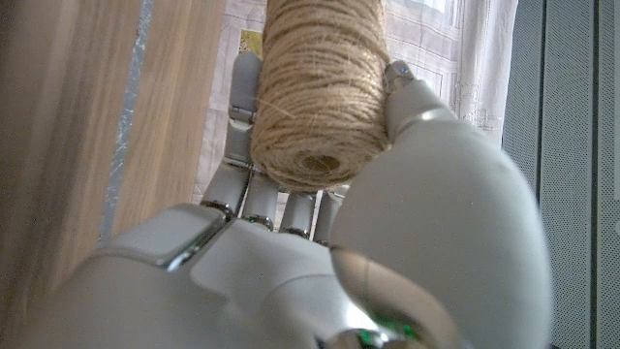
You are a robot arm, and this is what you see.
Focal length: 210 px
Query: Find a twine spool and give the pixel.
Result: <320, 87>
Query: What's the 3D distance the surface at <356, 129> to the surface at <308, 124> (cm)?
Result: 2.0
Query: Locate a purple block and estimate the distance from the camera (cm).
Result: Purple block not visible.
